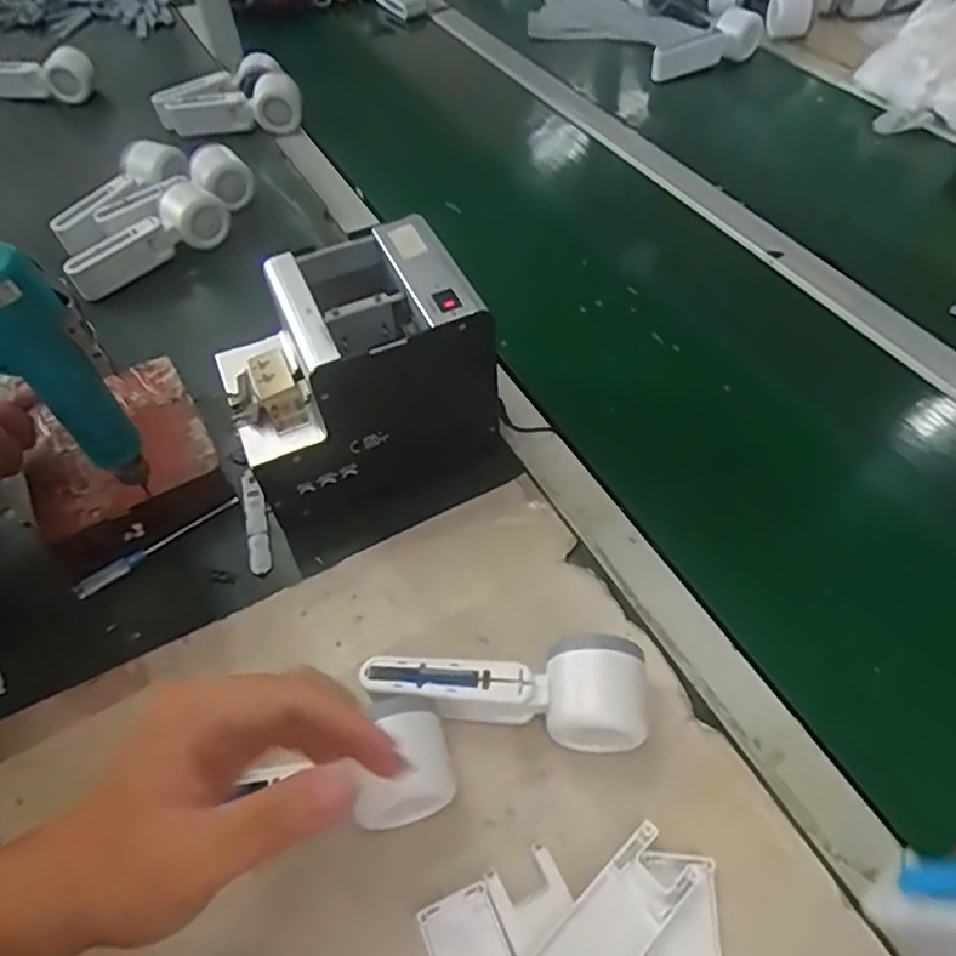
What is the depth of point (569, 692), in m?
0.402
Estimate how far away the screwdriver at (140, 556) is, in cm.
53.0
